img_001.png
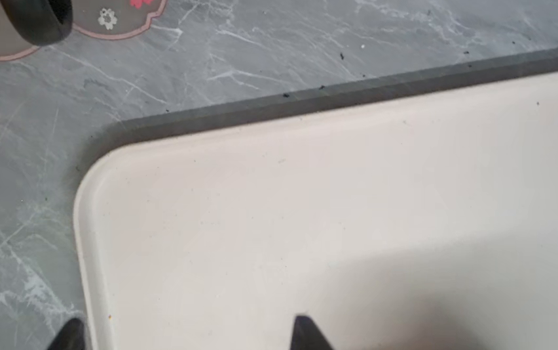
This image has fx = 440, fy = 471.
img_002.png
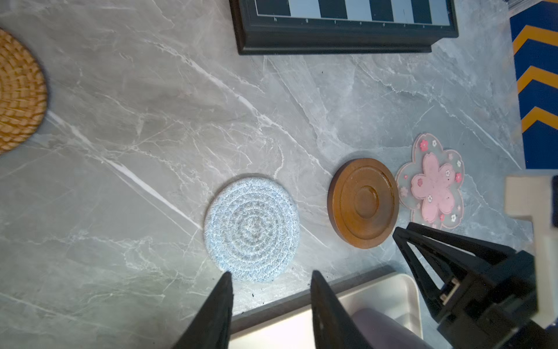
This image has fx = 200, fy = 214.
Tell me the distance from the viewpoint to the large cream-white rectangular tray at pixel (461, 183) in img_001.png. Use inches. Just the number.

10.6

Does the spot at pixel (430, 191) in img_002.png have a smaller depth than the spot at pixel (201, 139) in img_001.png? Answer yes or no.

No

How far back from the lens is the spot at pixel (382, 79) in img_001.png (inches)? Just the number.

9.9

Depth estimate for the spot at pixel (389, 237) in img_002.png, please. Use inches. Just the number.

11.0

